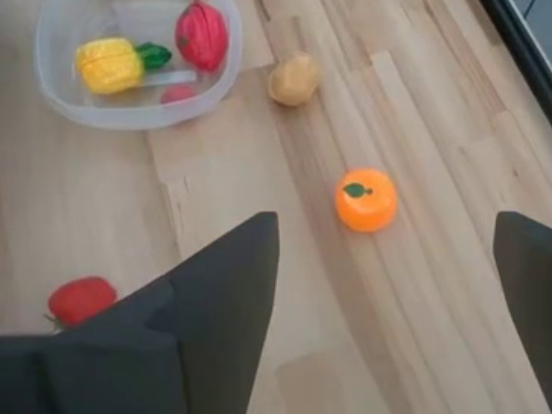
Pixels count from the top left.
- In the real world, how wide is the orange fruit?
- Roughly 2.0 inches.
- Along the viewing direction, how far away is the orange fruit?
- Close to 16.1 inches.
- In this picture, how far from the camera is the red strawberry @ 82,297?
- That's 14.4 inches.
